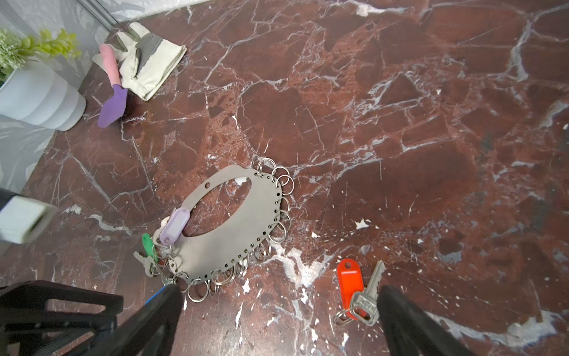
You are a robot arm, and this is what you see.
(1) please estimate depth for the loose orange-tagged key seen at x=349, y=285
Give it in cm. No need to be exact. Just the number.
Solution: 19
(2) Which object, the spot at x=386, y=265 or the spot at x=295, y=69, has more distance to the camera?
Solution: spot at x=295, y=69
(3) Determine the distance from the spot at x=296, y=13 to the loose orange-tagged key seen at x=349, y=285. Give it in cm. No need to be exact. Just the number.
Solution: 39
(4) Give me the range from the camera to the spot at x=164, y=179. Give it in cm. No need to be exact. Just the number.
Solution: 32
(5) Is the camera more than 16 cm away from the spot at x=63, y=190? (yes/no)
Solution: yes
